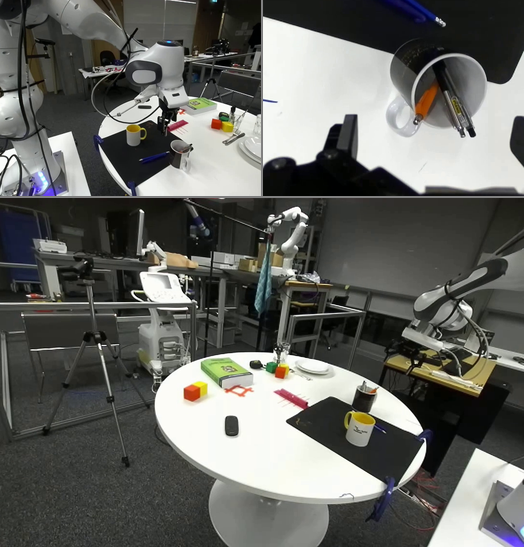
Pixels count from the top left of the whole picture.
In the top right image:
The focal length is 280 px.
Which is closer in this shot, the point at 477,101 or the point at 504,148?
the point at 477,101

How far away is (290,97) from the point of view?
366 millimetres

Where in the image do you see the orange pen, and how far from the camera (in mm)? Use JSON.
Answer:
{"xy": [426, 102], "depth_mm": 316}

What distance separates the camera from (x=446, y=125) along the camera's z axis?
0.331 m

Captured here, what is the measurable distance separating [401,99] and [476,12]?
157 millimetres

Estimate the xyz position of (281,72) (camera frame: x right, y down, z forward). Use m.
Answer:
(-0.143, -0.032, 0.352)

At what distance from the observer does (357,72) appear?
1.242 feet

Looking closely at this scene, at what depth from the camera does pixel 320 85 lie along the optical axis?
1.218 feet

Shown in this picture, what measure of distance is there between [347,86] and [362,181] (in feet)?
0.970

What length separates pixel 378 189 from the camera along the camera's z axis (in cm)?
9.0

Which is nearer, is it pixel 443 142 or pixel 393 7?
pixel 393 7

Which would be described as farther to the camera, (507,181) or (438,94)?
(507,181)

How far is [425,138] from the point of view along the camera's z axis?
17.51 inches

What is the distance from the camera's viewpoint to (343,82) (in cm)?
37.8

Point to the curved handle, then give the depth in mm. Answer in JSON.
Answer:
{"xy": [404, 131], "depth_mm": 338}

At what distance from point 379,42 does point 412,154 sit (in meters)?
0.187

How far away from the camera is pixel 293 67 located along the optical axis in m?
0.354

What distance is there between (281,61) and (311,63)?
37 mm

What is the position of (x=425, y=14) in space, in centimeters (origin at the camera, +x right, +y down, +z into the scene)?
(4.1, -10.9, 36.8)
